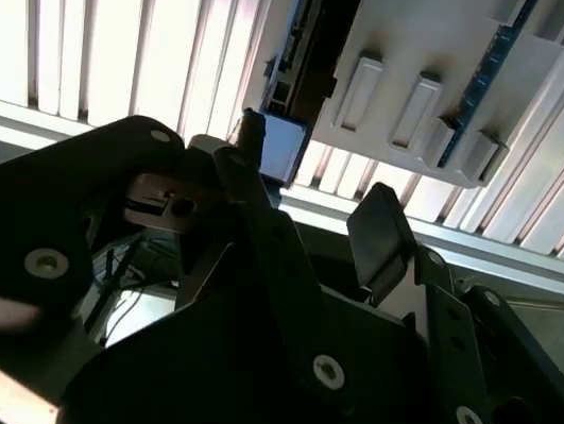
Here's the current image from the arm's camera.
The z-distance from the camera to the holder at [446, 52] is 11.6 inches.
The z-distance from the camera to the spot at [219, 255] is 3.8 inches.
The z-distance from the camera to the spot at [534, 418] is 3.5 inches.
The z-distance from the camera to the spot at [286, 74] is 6.5 inches.
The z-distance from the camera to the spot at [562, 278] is 16.0 inches.
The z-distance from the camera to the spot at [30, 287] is 2.5 inches.
